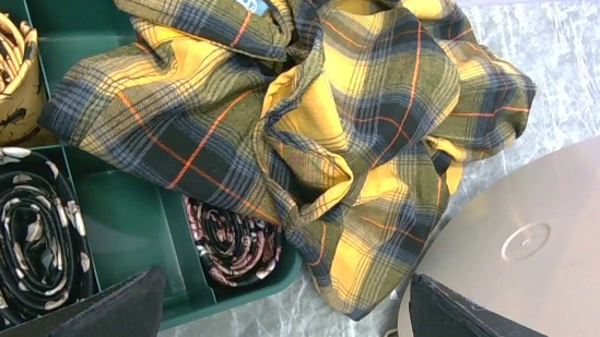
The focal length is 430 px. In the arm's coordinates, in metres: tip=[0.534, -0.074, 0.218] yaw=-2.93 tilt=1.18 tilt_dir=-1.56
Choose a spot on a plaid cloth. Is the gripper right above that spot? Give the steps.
Plaid cloth: at (327, 116)
Spot straight below the gripper: (209, 304)
Gap right in the picture ≈ 0.052 m
Gap up in the picture ≈ 0.110 m
Picture right, in the arm's axes = (cos(yaw), sin(yaw)) = (cos(-2.93), sin(-2.93)) = (-0.978, -0.210)
Picture up, in the arm's axes = (-sin(yaw), cos(yaw)) = (0.210, -0.978)
Move = gap right * picture right + gap up * picture up = 0.052 * (-0.978, -0.210) + 0.110 * (0.210, -0.978) = (-0.028, -0.118) m
Goal = tip + move = (0.534, -0.074) + (-0.028, -0.118) = (0.506, -0.192) m
Length of the move = sqrt((-0.028)^2 + (-0.118)^2) = 0.121 m
Lined up (within 0.02 m)? 0.121 >= 0.02, so no
